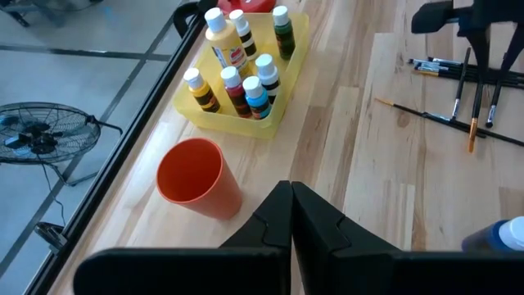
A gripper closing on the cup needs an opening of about 112 mm.
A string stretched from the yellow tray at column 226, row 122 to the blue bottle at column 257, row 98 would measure 73 mm.
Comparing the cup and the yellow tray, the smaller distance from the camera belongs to the cup.
